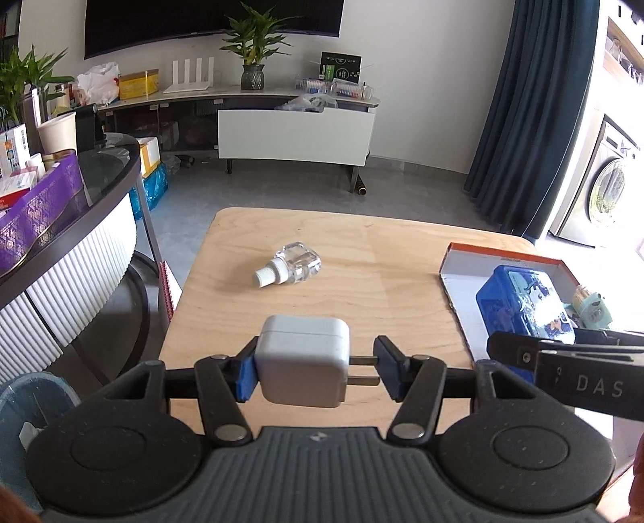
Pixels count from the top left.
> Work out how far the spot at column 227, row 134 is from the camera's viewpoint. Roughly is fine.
That's 999mm.
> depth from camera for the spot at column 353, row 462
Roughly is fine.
Depth: 50mm.
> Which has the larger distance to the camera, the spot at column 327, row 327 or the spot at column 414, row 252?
The spot at column 414, row 252 lies farther out.
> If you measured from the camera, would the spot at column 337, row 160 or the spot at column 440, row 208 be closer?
Closer: the spot at column 337, row 160
